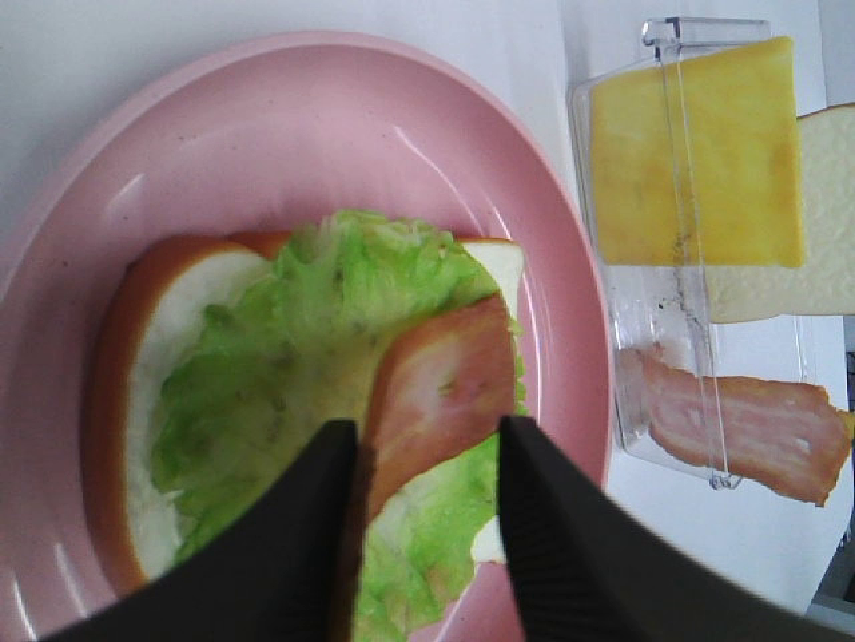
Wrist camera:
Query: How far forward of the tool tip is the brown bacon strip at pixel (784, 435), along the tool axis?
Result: 11.3 centimetres
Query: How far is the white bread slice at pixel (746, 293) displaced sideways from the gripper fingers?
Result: right 17.6 centimetres
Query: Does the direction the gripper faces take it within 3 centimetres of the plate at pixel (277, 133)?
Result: no
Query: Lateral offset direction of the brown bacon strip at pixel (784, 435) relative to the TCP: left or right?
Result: right
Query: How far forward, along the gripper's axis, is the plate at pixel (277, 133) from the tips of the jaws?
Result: 7.7 centimetres
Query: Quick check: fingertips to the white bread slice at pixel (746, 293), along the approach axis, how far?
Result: 23.0 centimetres
